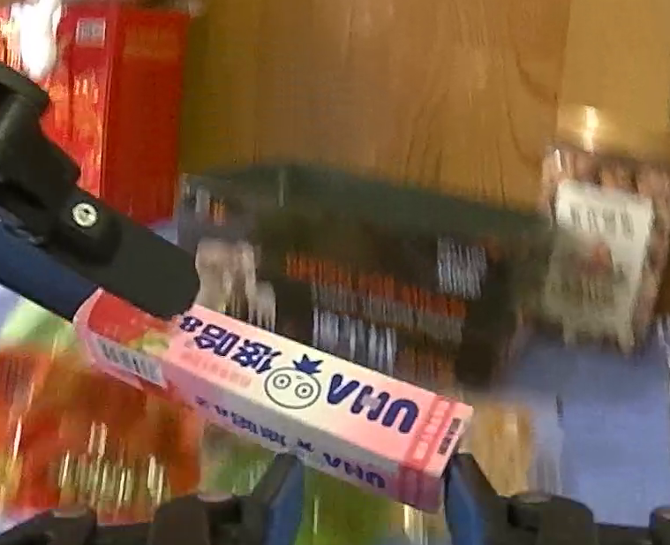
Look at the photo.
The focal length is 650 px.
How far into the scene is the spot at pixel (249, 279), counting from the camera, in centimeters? 36.5 centimeters
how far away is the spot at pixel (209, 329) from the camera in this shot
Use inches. 6.7 inches
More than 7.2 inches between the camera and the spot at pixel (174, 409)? yes
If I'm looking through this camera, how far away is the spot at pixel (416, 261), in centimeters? 31.7 centimeters
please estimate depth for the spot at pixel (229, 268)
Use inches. 14.5 inches
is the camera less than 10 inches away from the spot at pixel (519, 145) no
